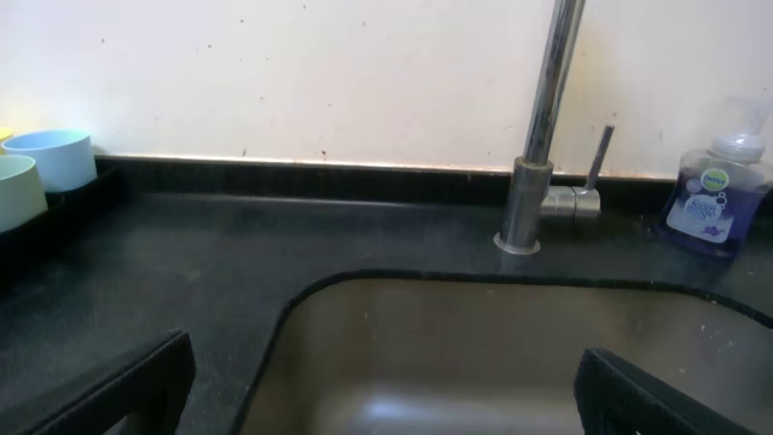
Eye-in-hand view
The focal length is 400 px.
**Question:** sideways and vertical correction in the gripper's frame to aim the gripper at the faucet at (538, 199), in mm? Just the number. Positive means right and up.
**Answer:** +141, -85

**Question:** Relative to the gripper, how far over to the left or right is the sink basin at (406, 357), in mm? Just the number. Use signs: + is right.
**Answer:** +17

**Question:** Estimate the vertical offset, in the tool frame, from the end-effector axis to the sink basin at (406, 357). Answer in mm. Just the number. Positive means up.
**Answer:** -226

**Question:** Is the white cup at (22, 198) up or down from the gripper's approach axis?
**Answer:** down

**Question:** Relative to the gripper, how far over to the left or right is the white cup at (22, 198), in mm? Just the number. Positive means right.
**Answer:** -336

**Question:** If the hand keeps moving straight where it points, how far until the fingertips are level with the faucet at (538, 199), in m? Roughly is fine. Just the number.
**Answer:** 0.28

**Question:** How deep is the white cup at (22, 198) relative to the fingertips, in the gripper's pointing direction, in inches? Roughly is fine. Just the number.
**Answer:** 10

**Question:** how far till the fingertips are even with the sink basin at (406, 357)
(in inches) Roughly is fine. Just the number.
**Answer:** 8

